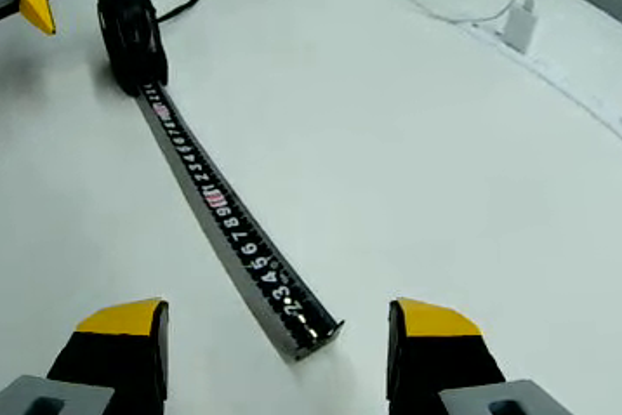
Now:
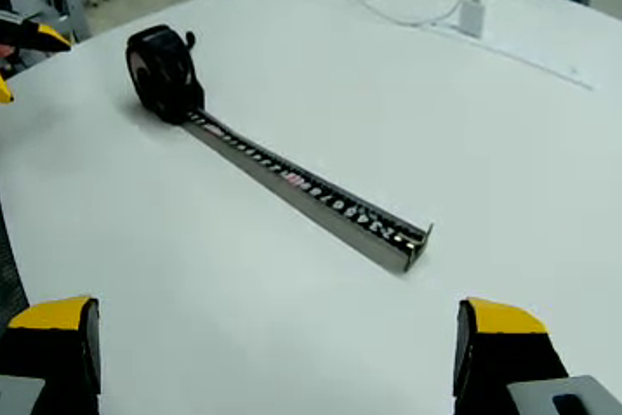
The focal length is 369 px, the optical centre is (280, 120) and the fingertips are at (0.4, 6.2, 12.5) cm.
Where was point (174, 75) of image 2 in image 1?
[130, 42]
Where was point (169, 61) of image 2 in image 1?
[128, 26]
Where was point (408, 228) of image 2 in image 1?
[318, 309]
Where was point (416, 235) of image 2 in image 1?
[324, 322]
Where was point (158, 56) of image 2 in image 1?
[118, 19]
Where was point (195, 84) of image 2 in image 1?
[160, 53]
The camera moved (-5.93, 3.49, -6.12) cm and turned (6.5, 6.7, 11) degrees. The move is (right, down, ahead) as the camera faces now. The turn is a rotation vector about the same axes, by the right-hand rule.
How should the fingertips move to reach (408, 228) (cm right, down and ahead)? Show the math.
Match in image 1: (318, 309)
Lens distortion: significant, but it mostly cancels in the depth
Corrected for the turn = (318, 309) rotated by (-6.5, -6.7, -11) degrees = (317, 355)
Shift in y = 355 - 228 = 127 px
Pixels from centre = 355 - 120 = 235 px
Depth = (focal length · move down - pixels from centre · move ahead) / shift = (369 · 3.49 - 235 · (-6.12)) / 127 = (1287.81 - (-1438.2)) / 127 = 2726.01 / 127 = 21.5 cm
Right of the camera ≈ 8.0 cm
Down from the camera ≈ 6.8 cm
From the fingertips = (right, down, depth) - fingertips = (8.0, 6.8, 21.5) - (0.4, 6.2, 12.5) = (7.6, 0.6, 9.0) cm
Between the fingers? no
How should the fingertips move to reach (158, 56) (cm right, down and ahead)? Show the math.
Match in image 1: (118, 19)
Lens distortion: too large to triangulate
Depth ≈ 31.9 cm
Right of the camera ≈ -11.0 cm
Down from the camera ≈ -5.9 cm
From the fingertips = (right, down, depth) - fingertips = (-11.0, -5.9, 31.9) - (0.4, 6.2, 12.5) = (-11.4, -12.1, 19.4) cm
Between the fingers? no
